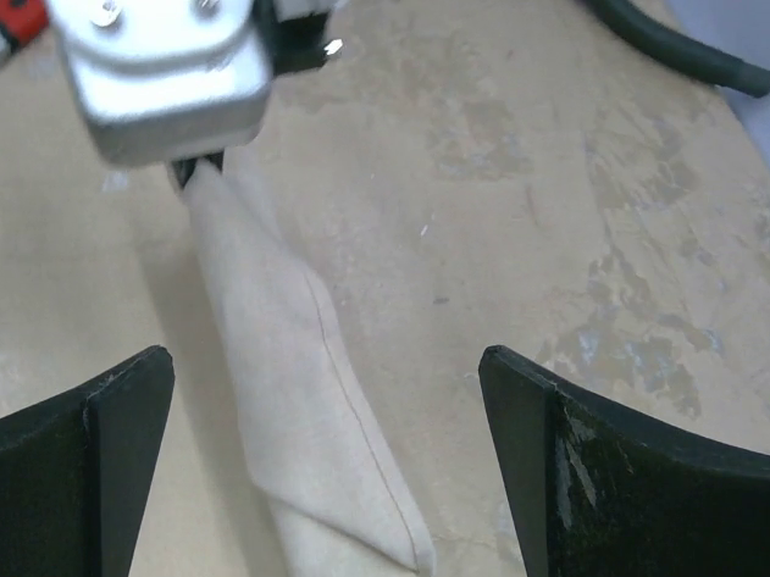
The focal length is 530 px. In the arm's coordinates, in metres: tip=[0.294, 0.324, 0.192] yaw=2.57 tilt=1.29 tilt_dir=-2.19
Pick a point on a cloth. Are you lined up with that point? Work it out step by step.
Cloth: at (355, 539)
Spot straight below the gripper: (296, 421)
Gap right in the image ~ 0.030 m
Gap up in the image ~ -0.053 m
Image right, in the arm's axes = (cos(yaw), sin(yaw)) = (cos(2.57), sin(2.57)) = (-0.841, 0.541)
Image up, in the arm's axes = (-sin(yaw), cos(yaw)) = (-0.541, -0.841)
Move = gap right * image right + gap up * image up = 0.030 * (-0.841, 0.541) + (-0.053) * (-0.541, -0.841) = (0.003, 0.061) m
New position = tip + move = (0.294, 0.324) + (0.003, 0.061) = (0.297, 0.385) m
Distance to move = sqrt(0.003**2 + 0.061**2) = 0.061 m
Lined up (within 0.02 m)? 0.061 >= 0.02, so no
